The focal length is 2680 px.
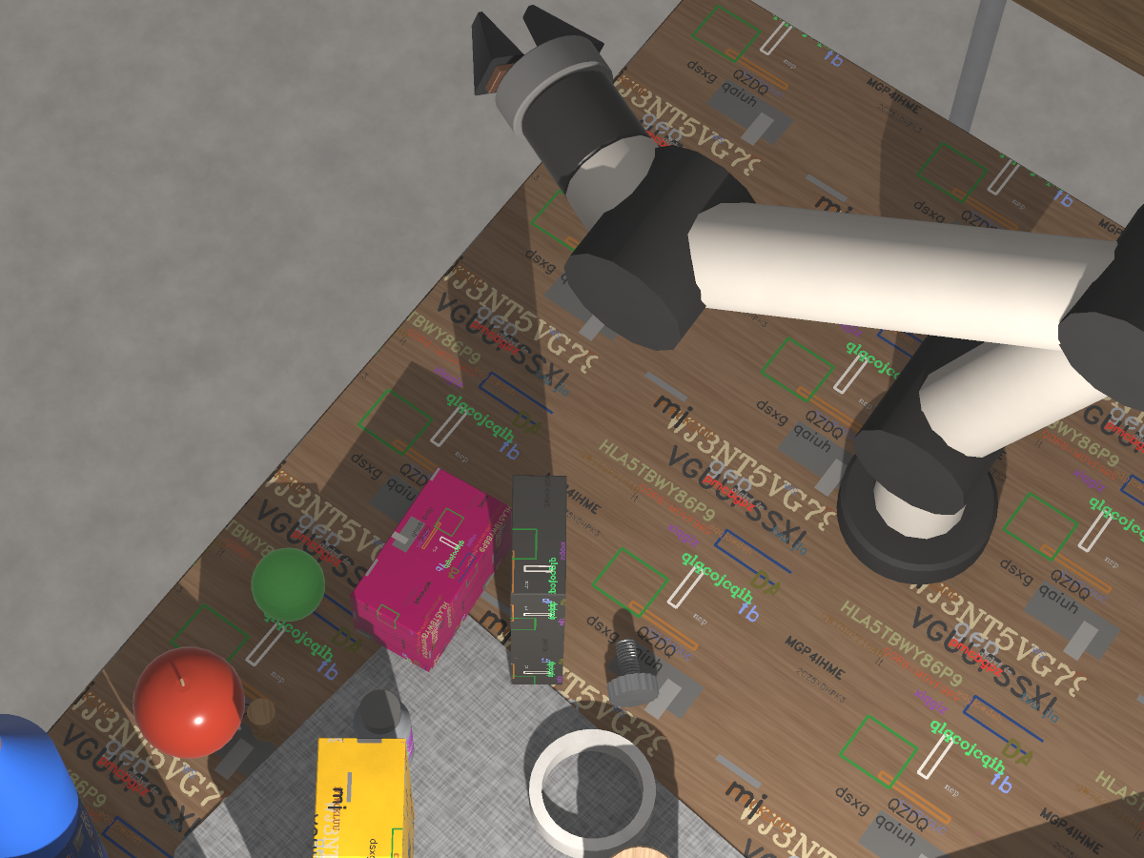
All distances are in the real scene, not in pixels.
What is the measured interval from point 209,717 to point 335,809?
0.606ft

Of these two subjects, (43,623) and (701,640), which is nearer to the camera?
(701,640)

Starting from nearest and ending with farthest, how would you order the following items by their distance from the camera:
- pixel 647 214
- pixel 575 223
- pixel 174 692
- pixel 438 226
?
pixel 647 214
pixel 174 692
pixel 575 223
pixel 438 226

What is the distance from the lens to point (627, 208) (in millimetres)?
1775

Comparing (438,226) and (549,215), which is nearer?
(549,215)

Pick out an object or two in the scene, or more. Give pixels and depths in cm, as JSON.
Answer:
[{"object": "cylinder", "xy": [263, 720], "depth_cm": 200.4}]

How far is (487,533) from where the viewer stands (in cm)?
203.2

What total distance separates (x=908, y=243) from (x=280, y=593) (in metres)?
0.595

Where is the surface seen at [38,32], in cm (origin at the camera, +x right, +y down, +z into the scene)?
(-68.1, -50.6, 341.8)

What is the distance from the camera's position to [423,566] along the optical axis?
2.020 metres

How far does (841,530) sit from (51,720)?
48.61 inches

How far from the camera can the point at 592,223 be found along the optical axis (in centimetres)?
180.6

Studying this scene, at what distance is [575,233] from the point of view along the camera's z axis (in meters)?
2.233

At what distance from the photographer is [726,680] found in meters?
2.064

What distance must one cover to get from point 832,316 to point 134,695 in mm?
618

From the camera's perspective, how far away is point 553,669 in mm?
2027

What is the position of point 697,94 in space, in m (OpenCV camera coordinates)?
(0.107, -0.286, 2.294)

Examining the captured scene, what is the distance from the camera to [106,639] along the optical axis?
10.048 feet
